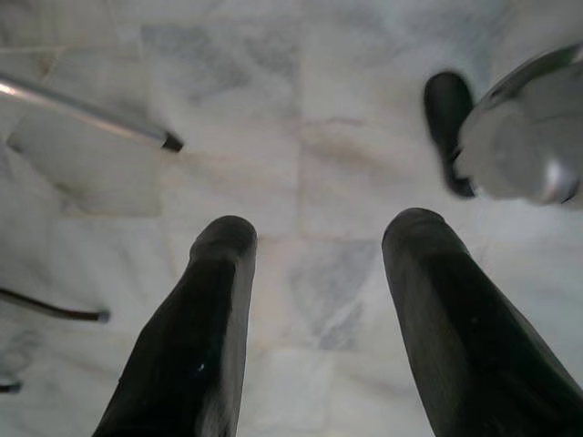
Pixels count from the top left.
Please report the distance between the lens and the spot at pixel [153, 135]. A rough figure will do. Use a full sentence.
Answer: The camera is separated from the spot at pixel [153, 135] by 59 cm.
What's the additional depth of the spot at pixel [77, 397] compared with the spot at pixel [416, 28]? A rough figure will do. Use a full sentence.
Answer: The distance from the camera to the spot at pixel [77, 397] exceeds that to the spot at pixel [416, 28] by 45 cm.
How far off is the spot at pixel [170, 155] from whoever took this picture? A rough figure will do. Use a full sentence.
Answer: The photo places the spot at pixel [170, 155] at a depth of 63 cm.
Along the viewing direction, how far away is the spot at pixel [270, 37]? A rough figure will do. Use a full sentence.
Answer: The spot at pixel [270, 37] appears at a camera distance of 54 cm.
What is the Euclidean distance between the spot at pixel [153, 135] and the spot at pixel [77, 397]? A rough figure will do. Use a full sentence.
Answer: The spot at pixel [153, 135] and the spot at pixel [77, 397] are 78 cm apart.
Checking: how far is the spot at pixel [363, 100] from the spot at pixel [270, 37]? A rough figure will do. Use a full sentence.
Answer: The segment joining the spot at pixel [363, 100] and the spot at pixel [270, 37] has a length of 17 cm.
Give me the range from the camera to the spot at pixel [421, 86]. A rough figure will do. Use a full sentence.
Answer: The distance between the lens and the spot at pixel [421, 86] is 52 cm.
